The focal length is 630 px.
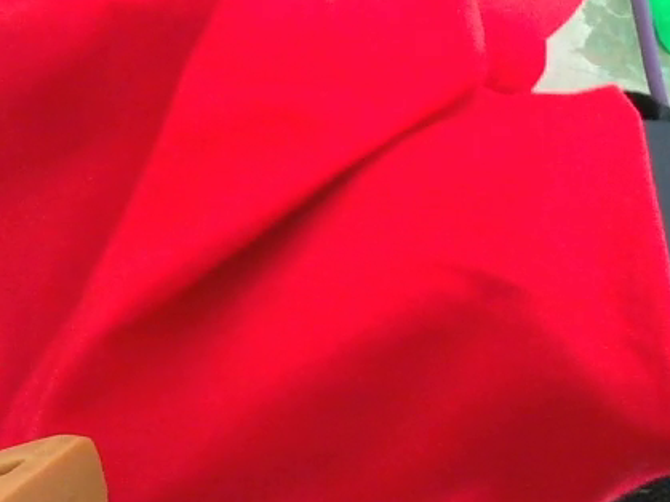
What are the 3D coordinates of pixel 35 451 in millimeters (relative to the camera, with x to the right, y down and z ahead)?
(-41, 27, 89)

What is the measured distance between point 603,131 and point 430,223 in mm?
35

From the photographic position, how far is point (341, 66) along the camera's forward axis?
126mm

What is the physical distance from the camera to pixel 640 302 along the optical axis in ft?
0.32

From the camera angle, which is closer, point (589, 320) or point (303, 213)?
point (589, 320)

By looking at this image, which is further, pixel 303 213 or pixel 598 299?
pixel 303 213

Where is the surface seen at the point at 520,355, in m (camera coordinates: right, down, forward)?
(0.029, 0.017, 0.097)

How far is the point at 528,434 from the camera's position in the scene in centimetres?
9.9

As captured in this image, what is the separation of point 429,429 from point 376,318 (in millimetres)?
20

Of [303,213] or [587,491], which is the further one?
[303,213]

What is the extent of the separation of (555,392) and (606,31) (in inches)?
15.53

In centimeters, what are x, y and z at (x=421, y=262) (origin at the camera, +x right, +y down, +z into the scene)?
(1.5, 0.2, 10.5)

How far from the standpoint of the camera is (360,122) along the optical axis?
12.0cm

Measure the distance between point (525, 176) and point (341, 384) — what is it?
0.05m

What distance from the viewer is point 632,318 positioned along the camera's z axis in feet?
0.31

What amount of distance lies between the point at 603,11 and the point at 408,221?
1.270 feet

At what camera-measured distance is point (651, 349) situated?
9.3 cm

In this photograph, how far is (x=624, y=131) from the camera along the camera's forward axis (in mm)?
106

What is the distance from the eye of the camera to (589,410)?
3.68 inches

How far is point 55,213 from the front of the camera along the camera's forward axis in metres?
0.16
